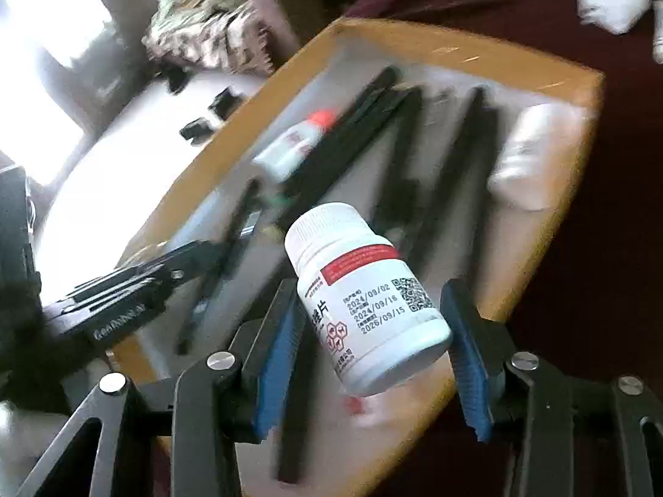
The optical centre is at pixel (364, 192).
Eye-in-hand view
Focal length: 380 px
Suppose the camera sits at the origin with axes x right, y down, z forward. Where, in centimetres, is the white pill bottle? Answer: [0.3, 3.4, 9.3]
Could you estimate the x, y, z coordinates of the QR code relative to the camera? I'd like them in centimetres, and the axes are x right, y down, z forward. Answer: [1.2, 2.7, 10.3]
